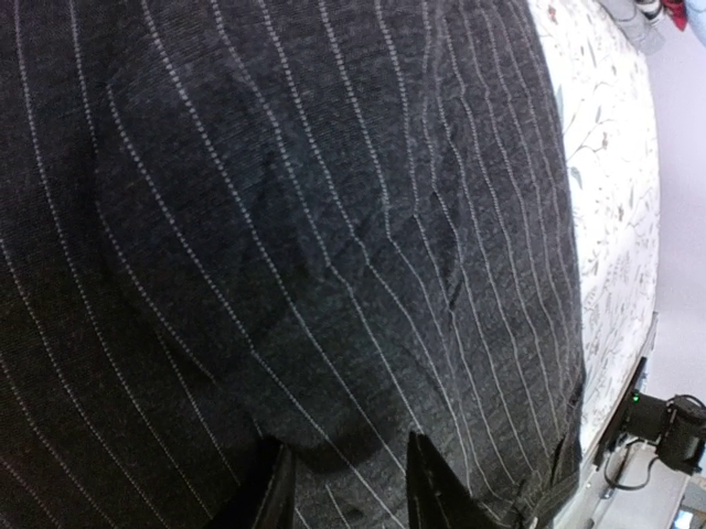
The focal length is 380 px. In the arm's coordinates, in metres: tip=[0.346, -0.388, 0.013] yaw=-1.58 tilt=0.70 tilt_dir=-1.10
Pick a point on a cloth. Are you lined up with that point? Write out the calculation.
Cloth: pixel (288, 226)
Going straight down, the gripper lands at: (344, 445)
Gap right in the picture ≈ -0.014 m
Gap up in the picture ≈ 0.061 m
Picture right, in the arm's axes = (cos(yaw), sin(yaw)) = (cos(-1.58), sin(-1.58)) = (-0.009, -1.000)
Picture up, in the arm's axes = (-sin(yaw), cos(yaw)) = (1.000, -0.009)
Move = gap right × picture right + gap up × picture up = -0.014 × (-0.009, -1.000) + 0.061 × (1.000, -0.009) = (0.061, 0.013) m
New position = tip + move = (0.346, -0.388) + (0.061, 0.013) = (0.407, -0.375) m
Length of the move = √(0.061² + 0.013²) = 0.062 m
Lined up (within 0.02 m)? 0.062 ≥ 0.02, so no
